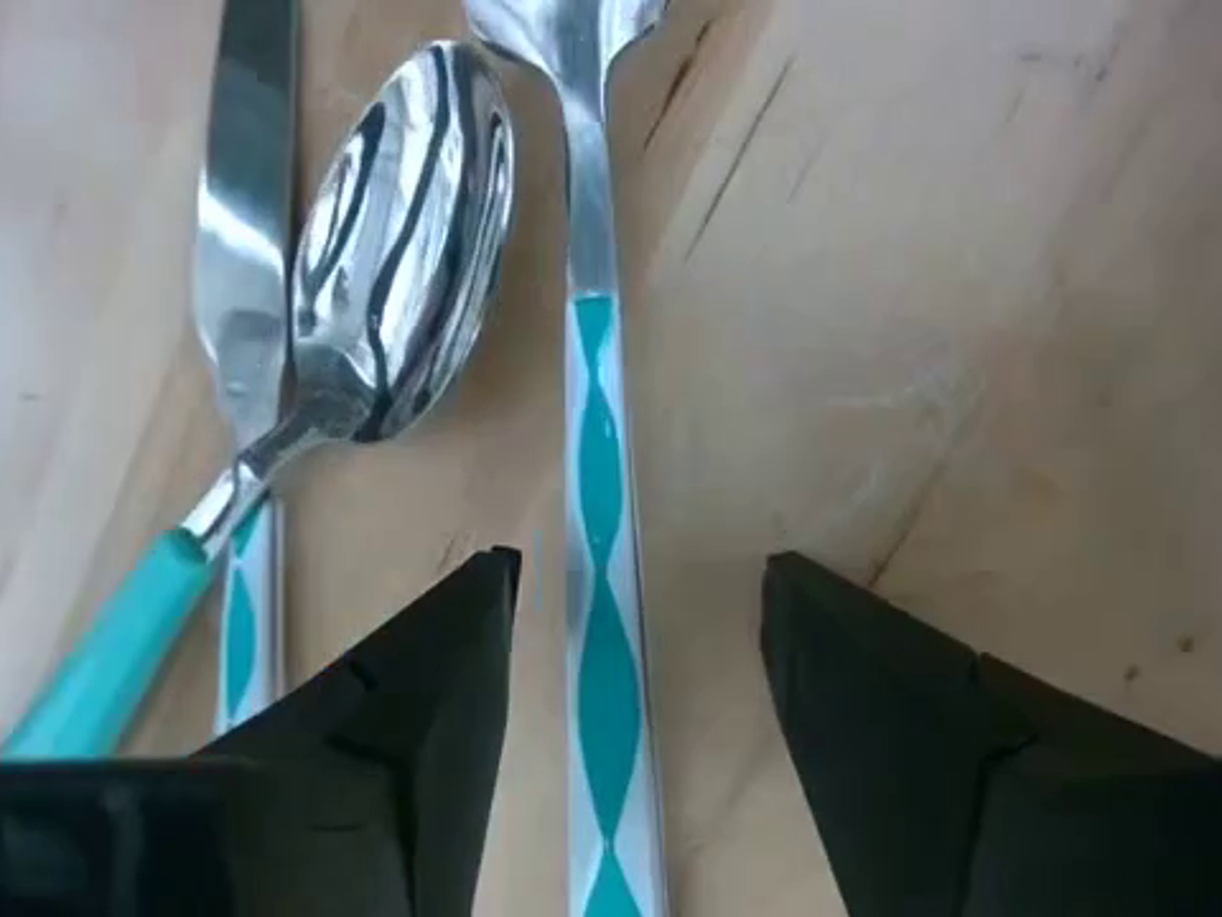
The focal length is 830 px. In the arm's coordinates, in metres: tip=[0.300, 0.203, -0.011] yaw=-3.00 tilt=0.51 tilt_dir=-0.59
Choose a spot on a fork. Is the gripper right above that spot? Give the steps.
Fork: pixel (596, 434)
Going straight down, the gripper lands at: (664, 595)
Gap right in the picture ≈ -0.007 m
Gap up in the picture ≈ 0.021 m
Picture right, in the arm's axes = (cos(yaw), sin(yaw)) = (cos(-3.00), sin(-3.00)) = (-0.990, -0.141)
Picture up, in the arm's axes = (-sin(yaw), cos(yaw)) = (0.141, -0.990)
Move = gap right × picture right + gap up × picture up = -0.007 × (-0.990, -0.141) + 0.021 × (0.141, -0.990) = (0.010, -0.020) m
Target = tip + move = (0.300, 0.203) + (0.010, -0.020) = (0.310, 0.183) m
Distance to move = √(0.010² + (-0.020)²) = 0.022 m
Lined up (within 0.02 m)? 0.022 ≥ 0.02, so no
